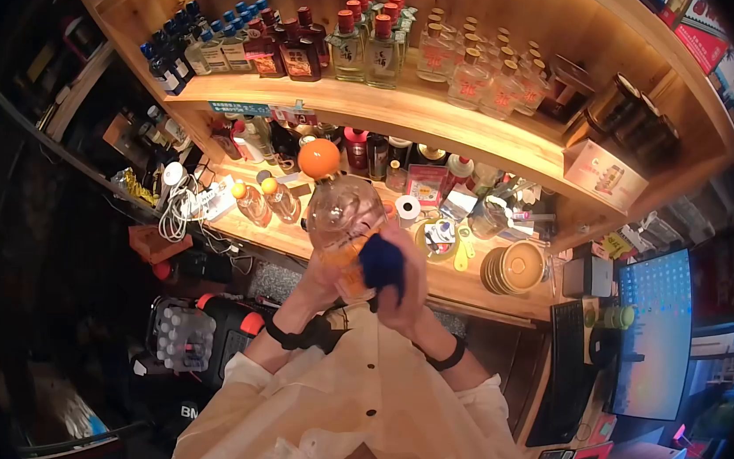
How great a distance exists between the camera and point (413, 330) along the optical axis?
355mm

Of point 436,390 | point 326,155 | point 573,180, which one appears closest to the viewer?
point 326,155

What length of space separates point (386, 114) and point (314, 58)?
0.181m

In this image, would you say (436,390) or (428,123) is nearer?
(436,390)

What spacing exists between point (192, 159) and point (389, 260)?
3.136ft

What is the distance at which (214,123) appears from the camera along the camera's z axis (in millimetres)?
743

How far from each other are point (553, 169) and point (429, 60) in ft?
1.055

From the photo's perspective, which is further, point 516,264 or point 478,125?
point 516,264

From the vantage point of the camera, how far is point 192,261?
3.512ft

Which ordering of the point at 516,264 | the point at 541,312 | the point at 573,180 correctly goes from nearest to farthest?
the point at 573,180, the point at 516,264, the point at 541,312

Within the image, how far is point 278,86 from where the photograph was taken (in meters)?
0.494

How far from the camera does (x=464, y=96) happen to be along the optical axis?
0.434m

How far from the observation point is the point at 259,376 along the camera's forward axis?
35.9 centimetres

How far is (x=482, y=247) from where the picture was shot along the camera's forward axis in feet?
2.527

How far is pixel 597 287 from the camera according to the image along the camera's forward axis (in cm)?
58.8

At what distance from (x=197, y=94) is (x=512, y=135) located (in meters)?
0.721

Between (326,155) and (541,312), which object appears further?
(541,312)

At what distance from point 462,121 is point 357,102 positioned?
20.0cm

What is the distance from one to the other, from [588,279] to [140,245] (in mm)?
1818

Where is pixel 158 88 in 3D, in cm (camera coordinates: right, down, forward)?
(-54.8, -37.6, 47.5)

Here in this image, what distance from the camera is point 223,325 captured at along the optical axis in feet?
2.693

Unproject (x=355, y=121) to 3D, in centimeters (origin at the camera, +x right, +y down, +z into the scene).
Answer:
(-2.1, -20.1, 47.5)

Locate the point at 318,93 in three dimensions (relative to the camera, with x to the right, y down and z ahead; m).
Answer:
(-0.096, -0.271, 0.480)
